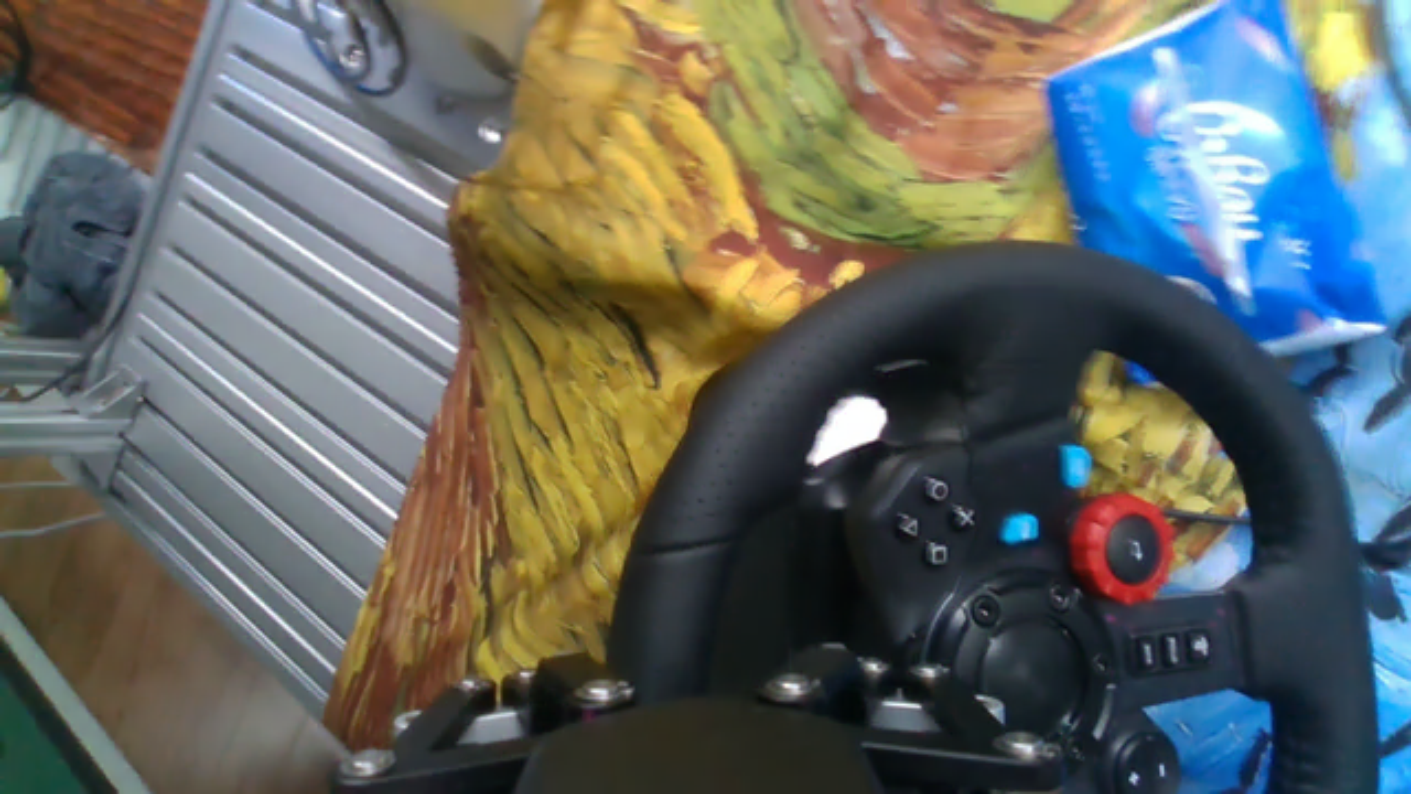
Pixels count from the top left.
(1) Left or right: in which direction does the red knob need to move to be horizontally centred, with the camera kept still?
Solution: left
(2) Is the red knob narrow enough relative to a 2.3 in gripper opening?
Solution: yes
(3) vertically in the picture, does the blue packet go down or up to reach the red knob?
Solution: down
(4) To bring the blue packet over to the steering wheel, does the robot need to move it down or up in the image?
Solution: down
